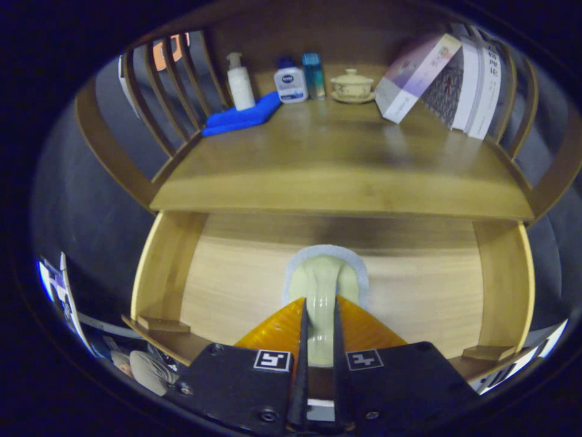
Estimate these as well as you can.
**Question:** distance from the open drawer at (232, 284) to the pale green brush at (322, 284)?
**Answer:** Approximately 0.177 m

**Question:** How far away from the viewer does the folded blue cloth at (239, 119) sit?
**Answer:** Approximately 0.302 m

**Question:** Find the distance between the cream lidded cup at (352, 83) and the camera.
**Answer:** Approximately 0.246 m

**Question:** the countertop at (342, 164) or the pale green brush at (322, 284) nearer to camera
**Answer:** The pale green brush

**Question:** What's the 3D distance the cream lidded cup at (352, 83) to pixel (434, 276)?
**Answer:** Approximately 0.376 m

**Question:** Is the open drawer at (232, 284) more remote from the camera than pixel (179, 203)? True or false?
**Answer:** True

**Question:** Is the distance from the camera to pixel (162, 269) smaller than the distance from the camera to pixel (394, 216)? True or false?
**Answer:** False

